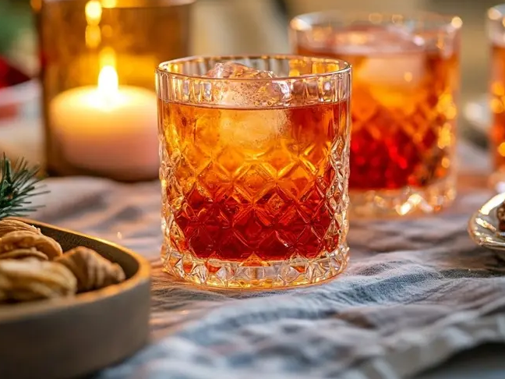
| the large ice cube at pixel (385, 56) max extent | 1.8 inches. |
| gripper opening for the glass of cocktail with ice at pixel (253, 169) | 3.1 inches. |
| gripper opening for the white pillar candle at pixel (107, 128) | 2.1 inches. |
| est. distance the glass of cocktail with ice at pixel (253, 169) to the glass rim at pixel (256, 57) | 3.0 inches. |
